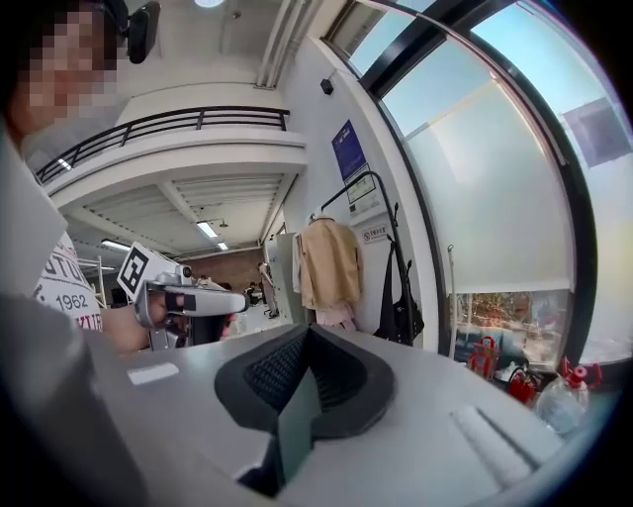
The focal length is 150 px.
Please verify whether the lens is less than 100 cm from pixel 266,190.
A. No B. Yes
A. No

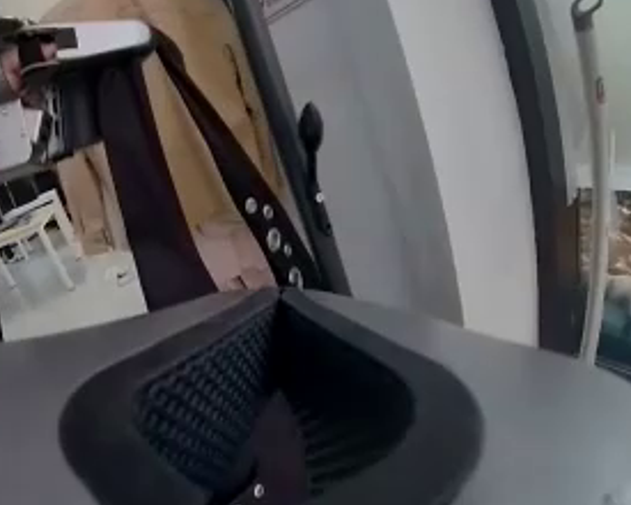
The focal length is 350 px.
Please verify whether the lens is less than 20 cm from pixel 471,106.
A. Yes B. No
B. No

